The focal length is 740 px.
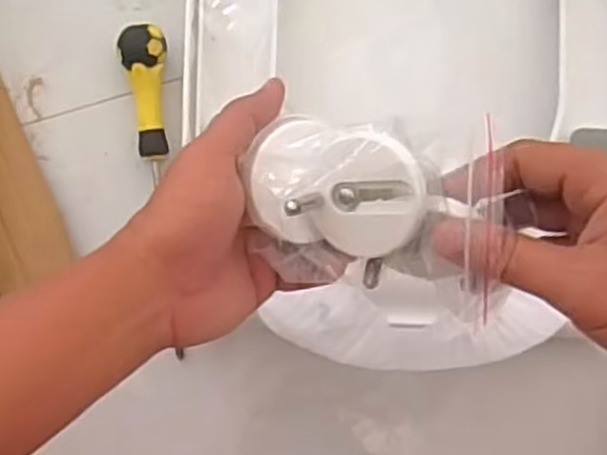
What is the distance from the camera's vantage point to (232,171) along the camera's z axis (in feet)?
1.120

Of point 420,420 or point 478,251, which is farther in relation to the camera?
point 420,420

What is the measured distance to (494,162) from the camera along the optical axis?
1.118ft

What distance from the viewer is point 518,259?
0.324 m

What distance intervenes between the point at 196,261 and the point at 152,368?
22.8 centimetres

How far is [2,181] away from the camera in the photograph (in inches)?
19.54

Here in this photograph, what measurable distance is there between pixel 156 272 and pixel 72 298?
0.142 feet

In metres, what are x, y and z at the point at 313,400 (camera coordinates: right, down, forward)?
(0.005, 0.128, 0.555)

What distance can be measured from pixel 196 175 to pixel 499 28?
31.3 cm

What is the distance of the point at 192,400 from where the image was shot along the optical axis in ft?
1.767

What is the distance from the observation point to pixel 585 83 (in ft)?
1.830

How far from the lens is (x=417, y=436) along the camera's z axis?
1.883 ft

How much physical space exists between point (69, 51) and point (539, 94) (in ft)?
1.108

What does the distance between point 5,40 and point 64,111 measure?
0.065m

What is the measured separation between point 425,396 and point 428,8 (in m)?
0.285

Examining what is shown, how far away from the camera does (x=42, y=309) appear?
11.17 inches

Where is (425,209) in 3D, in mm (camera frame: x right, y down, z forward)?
(53, -8, 344)

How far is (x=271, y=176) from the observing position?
35.0 cm

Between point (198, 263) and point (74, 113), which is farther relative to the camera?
point (74, 113)

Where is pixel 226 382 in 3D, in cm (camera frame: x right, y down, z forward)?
(-5.8, 11.4, 54.0)

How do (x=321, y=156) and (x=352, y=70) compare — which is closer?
(x=321, y=156)
